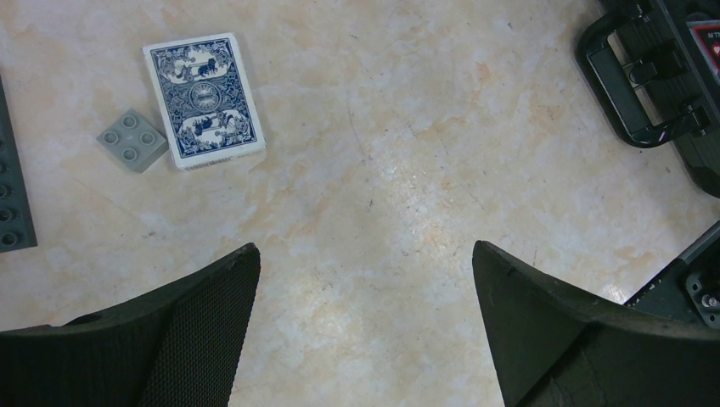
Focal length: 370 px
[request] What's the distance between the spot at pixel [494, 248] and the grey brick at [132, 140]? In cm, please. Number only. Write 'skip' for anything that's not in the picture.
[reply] 24.8
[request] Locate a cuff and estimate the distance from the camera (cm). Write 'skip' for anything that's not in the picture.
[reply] skip
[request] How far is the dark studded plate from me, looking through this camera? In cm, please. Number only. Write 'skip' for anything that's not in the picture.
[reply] 24.5
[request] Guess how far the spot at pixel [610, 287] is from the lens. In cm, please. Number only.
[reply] 37.2
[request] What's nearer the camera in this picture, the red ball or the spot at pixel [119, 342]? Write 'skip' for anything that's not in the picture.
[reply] skip
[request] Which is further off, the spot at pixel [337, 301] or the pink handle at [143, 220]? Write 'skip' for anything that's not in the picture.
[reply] skip
